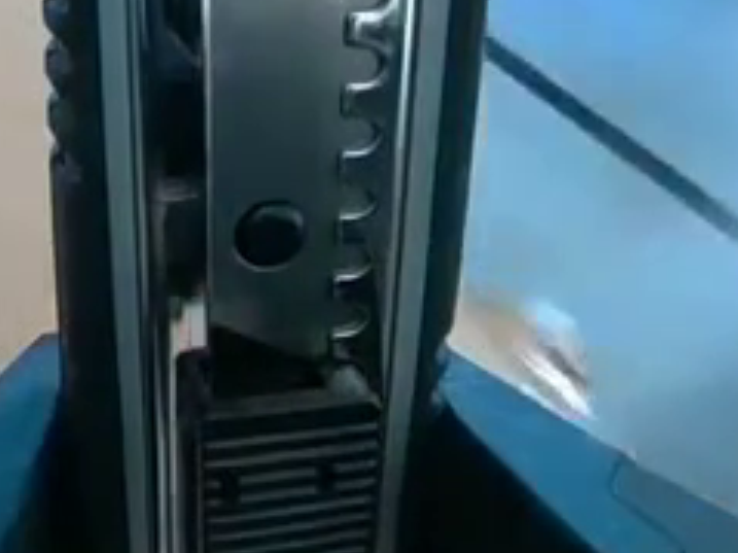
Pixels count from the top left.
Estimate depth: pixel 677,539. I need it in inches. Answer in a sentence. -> The distance between the lens and pixel 677,539 is 2.8 inches.
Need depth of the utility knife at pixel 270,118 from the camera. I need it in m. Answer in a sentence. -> The depth of the utility knife at pixel 270,118 is 0.075 meters.
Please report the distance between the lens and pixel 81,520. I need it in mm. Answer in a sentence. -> From where the picture was taken, pixel 81,520 is about 80 millimeters away.
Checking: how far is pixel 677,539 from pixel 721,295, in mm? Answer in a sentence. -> The segment joining pixel 677,539 and pixel 721,295 has a length of 1851 millimeters.
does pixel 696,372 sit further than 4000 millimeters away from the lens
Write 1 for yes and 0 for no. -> 0
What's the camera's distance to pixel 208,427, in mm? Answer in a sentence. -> The estimated depth of pixel 208,427 from the camera is 78 millimeters.
